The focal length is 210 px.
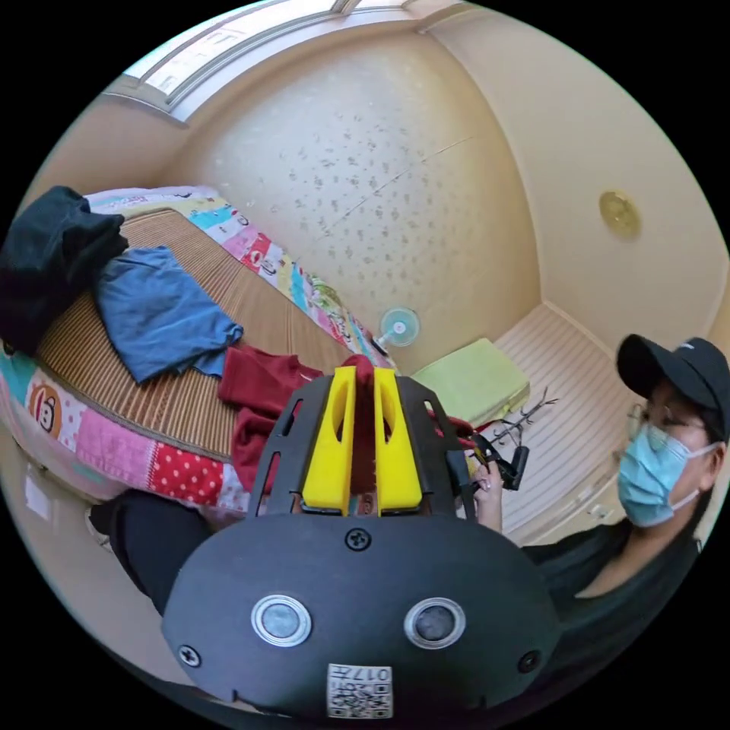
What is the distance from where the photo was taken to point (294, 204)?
115.5 cm

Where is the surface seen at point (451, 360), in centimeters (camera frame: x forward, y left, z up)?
(257.0, -104.8, 14.5)

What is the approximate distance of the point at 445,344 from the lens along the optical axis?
8.180ft

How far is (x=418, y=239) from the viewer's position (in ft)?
5.183

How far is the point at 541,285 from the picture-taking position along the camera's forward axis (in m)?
2.281

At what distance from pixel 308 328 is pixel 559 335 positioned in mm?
3142

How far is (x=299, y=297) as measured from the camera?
41.63 inches

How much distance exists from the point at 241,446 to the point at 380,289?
175.7 centimetres

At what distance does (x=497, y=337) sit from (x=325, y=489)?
3.297m

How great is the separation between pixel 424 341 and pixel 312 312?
1551 mm

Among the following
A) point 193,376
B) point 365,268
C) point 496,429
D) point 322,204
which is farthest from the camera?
point 496,429

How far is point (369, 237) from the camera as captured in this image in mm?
1473

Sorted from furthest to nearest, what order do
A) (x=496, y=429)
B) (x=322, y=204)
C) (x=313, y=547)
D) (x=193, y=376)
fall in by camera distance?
1. (x=496, y=429)
2. (x=322, y=204)
3. (x=193, y=376)
4. (x=313, y=547)

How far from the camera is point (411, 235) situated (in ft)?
5.059

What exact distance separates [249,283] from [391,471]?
81.8 centimetres

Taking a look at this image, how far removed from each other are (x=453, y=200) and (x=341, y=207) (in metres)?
0.978

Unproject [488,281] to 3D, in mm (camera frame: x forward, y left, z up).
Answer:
(2058, -1353, 1012)

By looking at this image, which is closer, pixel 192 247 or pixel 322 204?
pixel 192 247

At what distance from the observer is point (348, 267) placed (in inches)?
62.01

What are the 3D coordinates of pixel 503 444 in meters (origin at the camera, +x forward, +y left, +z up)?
(2.092, -1.546, -0.820)

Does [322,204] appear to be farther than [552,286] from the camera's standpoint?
No

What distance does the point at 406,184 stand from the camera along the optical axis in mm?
1247

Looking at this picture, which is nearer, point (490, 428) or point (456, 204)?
point (456, 204)
